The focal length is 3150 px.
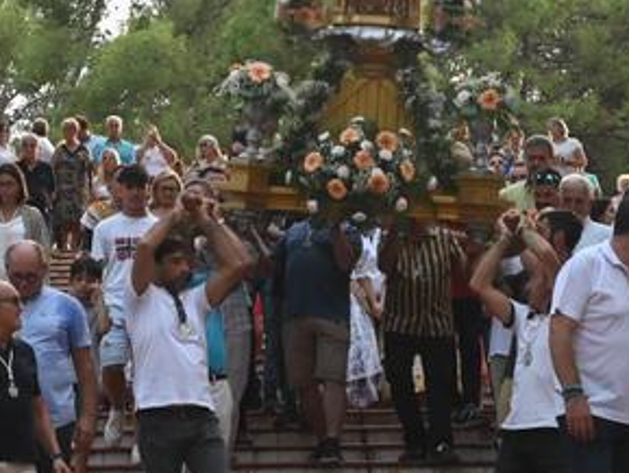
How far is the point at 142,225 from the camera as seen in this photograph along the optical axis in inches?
664

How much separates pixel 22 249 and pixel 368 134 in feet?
14.9

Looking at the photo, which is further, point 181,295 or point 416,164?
point 416,164

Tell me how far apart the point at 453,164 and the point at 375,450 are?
3.05 metres

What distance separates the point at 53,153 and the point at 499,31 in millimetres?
34131

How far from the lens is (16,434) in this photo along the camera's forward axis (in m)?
13.4

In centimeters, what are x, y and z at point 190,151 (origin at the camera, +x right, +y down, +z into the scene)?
(-261, -179, 6640)

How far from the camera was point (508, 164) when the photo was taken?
26.5m

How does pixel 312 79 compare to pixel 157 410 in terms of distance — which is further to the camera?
pixel 312 79

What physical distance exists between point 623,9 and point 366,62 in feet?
140

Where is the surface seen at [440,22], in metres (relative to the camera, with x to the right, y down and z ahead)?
(0.89, -1.50, 22.06)

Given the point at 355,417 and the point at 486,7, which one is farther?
the point at 486,7

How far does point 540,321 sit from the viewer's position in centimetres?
1359

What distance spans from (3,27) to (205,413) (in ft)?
175

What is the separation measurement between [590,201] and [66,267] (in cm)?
830

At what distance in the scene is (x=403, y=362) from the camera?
1697 centimetres

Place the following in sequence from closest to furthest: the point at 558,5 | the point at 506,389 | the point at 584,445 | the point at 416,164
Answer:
the point at 584,445
the point at 506,389
the point at 416,164
the point at 558,5

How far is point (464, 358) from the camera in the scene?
18.1 m

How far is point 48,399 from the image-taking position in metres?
15.2

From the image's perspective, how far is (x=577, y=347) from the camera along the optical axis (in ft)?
41.7

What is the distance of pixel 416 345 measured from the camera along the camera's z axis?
16.9 m

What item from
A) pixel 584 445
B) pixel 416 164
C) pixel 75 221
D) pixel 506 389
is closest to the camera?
pixel 584 445

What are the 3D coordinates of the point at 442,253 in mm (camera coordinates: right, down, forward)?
(707, 96, 17322)
